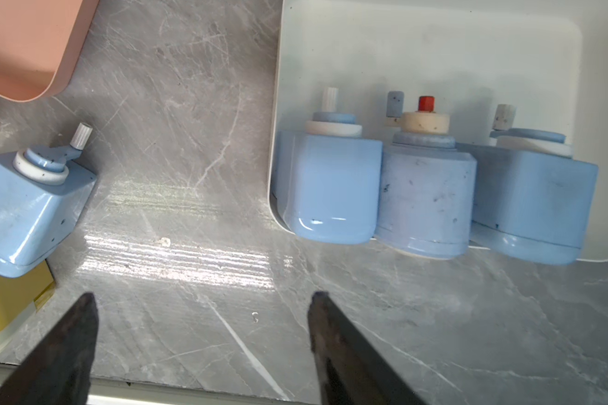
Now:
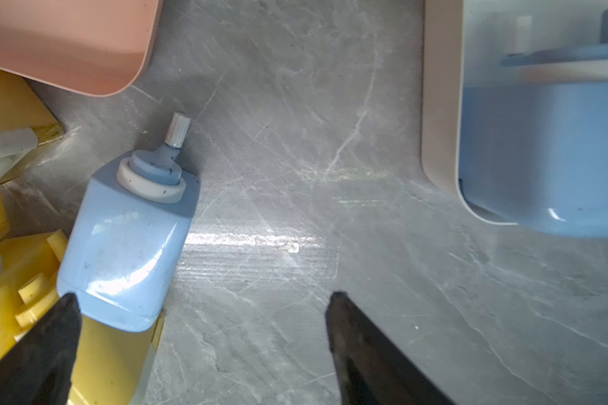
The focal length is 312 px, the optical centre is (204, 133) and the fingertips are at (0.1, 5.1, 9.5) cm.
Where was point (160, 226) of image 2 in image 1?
[36, 198]
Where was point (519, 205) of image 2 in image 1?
[289, 216]
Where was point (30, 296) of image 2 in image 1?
out of view
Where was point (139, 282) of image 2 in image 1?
[14, 237]
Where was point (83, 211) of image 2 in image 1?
out of view
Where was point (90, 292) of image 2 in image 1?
out of view
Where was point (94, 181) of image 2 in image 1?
out of view
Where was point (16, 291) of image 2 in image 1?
out of view
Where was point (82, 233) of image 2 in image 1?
out of view
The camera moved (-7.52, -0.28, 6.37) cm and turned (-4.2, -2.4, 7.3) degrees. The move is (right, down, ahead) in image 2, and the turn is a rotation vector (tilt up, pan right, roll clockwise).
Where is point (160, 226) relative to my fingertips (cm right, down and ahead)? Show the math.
Same point in image 1: (36, 198)
Lens distortion: small
Corrected for the turn = (36, 198) rotated by (4.2, 2.4, -7.3) degrees = (63, 193)
Shift in x = 63 - 160 = -97 px
Pixels from centre = 63 - 204 = -141 px
Depth = (focal length * move right - pixels from centre * move ahead) / shift = (312 * (-7.52) - (-141) * 6.37) / (-97) = (-2346.24 - (-898.17)) / (-97) = -1448.07 / (-97) = 14.9 cm
Right of the camera ≈ -2.1 cm
Down from the camera ≈ 4.1 cm
Offset = (right, down, depth) - fingertips = (-2.1, 4.1, 14.9) - (0.1, 5.1, 9.5) = (-2.2, -1.0, 5.4) cm
Would closing now pinch that exact spot? no
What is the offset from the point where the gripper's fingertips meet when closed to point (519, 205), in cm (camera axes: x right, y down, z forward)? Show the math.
Same point in image 1: (289, 216)
Lens distortion: small
Corrected for the turn = (289, 216) rotated by (4.2, 2.4, -7.3) degrees = (310, 181)
Shift in x = 310 - 519 = -209 px
Pixels from centre = 310 - 204 = 106 px
Depth = (focal length * move right - pixels from centre * move ahead) / shift = (312 * (-7.52) - 106 * 6.37) / (-209) = (-2346.24 - 675.22) / (-209) = -3021.46 / (-209) = 14.5 cm
Right of the camera = (x - centre x) * depth / focal length = (519 - 204) * 14.5 / 312 = 14.6 cm
Down from the camera = (y - centre y) * depth / focal length = (205 - 133) * 14.5 / 312 = 3.3 cm
Offset = (right, down, depth) - fingertips = (14.6, 3.3, 14.5) - (0.1, 5.1, 9.5) = (14.5, -1.8, 5.0) cm
Would closing now pinch that exact spot? no
